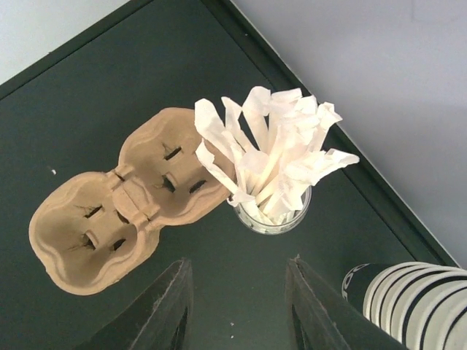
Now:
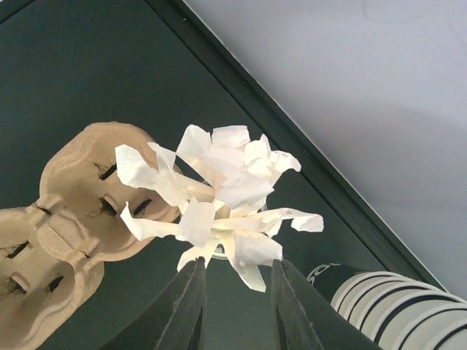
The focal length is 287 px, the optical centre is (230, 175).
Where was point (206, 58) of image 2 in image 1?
[263, 67]
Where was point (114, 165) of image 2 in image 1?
[177, 148]
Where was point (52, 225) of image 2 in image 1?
[125, 188]
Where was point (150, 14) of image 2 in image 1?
[218, 28]
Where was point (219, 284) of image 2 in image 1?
[258, 270]
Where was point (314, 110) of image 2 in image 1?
[362, 115]
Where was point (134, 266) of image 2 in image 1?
[183, 243]
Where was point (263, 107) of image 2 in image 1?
hidden
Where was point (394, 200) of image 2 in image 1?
[442, 207]
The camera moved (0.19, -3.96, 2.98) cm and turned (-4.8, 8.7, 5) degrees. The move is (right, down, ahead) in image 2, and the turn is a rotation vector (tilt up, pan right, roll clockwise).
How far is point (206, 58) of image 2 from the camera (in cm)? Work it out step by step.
Same point in image 1: (263, 67)
Lens distortion: small
Corrected for the turn = (263, 67) rotated by (4.8, -8.7, -5) degrees = (209, 38)
Parallax in y = 38 - 58 = -20 px
Pixels from centre = 38 - 175 = -137 px
Depth = (focal length * move down - pixels from centre * move ahead) / parallax = (287 * (-3.96) - (-137) * 2.98) / (-20) = (-1136.52 - (-408.26)) / (-20) = -728.26 / (-20) = 36.4 cm
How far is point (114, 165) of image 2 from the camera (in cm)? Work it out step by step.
Same point in image 1: (177, 148)
Lens distortion: small
Corrected for the turn = (177, 148) rotated by (4.8, -8.7, -5) degrees = (126, 129)
Parallax in y = 129 - 165 = -36 px
Pixels from centre = 129 - 175 = -46 px
Depth = (focal length * move down - pixels from centre * move ahead) / parallax = (287 * (-3.96) - (-46) * 2.98) / (-36) = (-1136.52 - (-137.08)) / (-36) = -999.44 / (-36) = 27.8 cm
